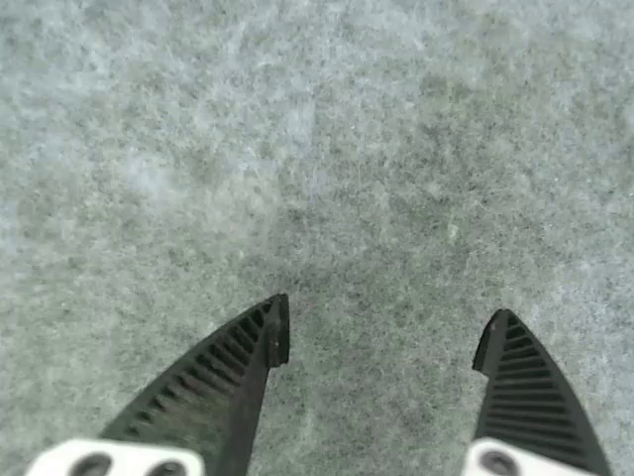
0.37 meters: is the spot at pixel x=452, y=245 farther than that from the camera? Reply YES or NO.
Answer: NO
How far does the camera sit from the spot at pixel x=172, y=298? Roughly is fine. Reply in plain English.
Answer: The depth of the spot at pixel x=172, y=298 is 16 centimeters.
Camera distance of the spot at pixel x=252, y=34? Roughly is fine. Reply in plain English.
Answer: In this image, the depth of the spot at pixel x=252, y=34 is roughly 17 centimeters.
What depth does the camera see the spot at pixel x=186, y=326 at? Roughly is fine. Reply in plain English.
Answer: From the lens, the spot at pixel x=186, y=326 is about 16 centimeters away.
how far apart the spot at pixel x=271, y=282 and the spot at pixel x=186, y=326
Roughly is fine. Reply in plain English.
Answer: Between the spot at pixel x=271, y=282 and the spot at pixel x=186, y=326, the distance is 4 centimeters.
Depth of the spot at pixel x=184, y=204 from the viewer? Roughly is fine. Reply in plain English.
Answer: Looking through the camera, the spot at pixel x=184, y=204 is about 16 centimeters away.
